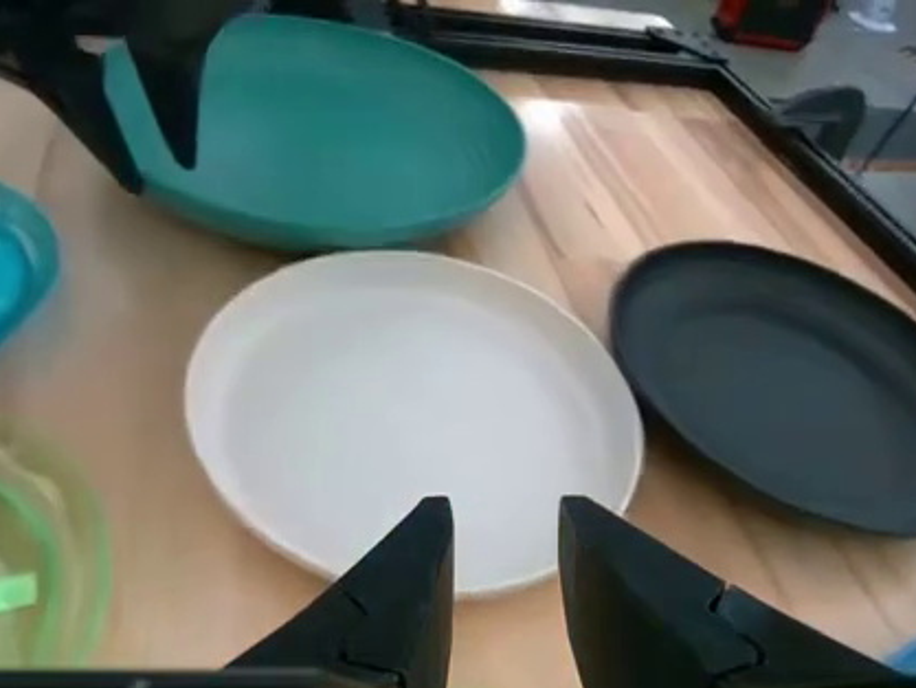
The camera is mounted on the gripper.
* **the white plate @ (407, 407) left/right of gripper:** left
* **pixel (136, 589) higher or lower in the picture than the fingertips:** lower
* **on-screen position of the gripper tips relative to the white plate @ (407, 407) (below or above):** below
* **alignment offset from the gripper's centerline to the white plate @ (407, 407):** 28 millimetres left and 58 millimetres down
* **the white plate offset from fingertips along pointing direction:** 197 millimetres
